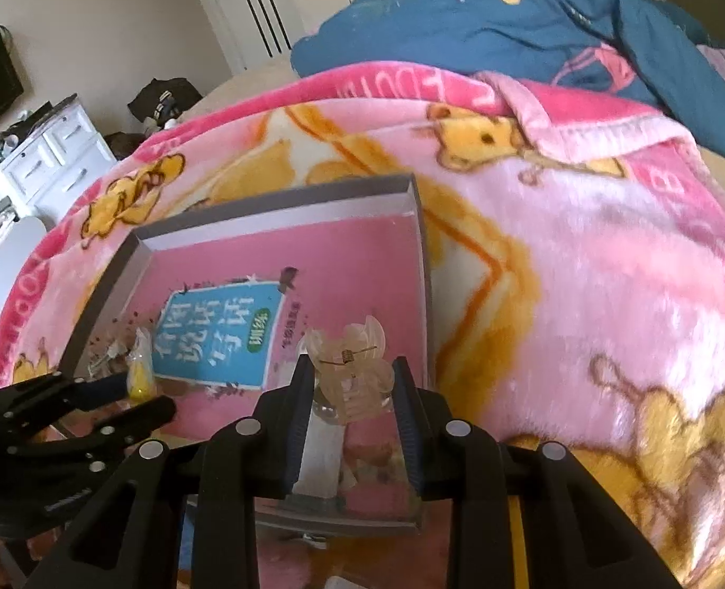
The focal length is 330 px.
Question: camera to point column 490, row 196 distance pls
Answer in a sentence.
Answer: Measured from the camera, point column 490, row 196 is 24.0 centimeters away.

Question: How far is point column 485, row 210 from where the picture was taken? Answer in a sentence.
Answer: Looking through the camera, point column 485, row 210 is about 23.3 centimeters away.

Question: How much distance separates the camera from point column 434, row 83? Answer in a sentence.
Answer: Relative to the camera, point column 434, row 83 sits at a depth of 31.4 centimeters.

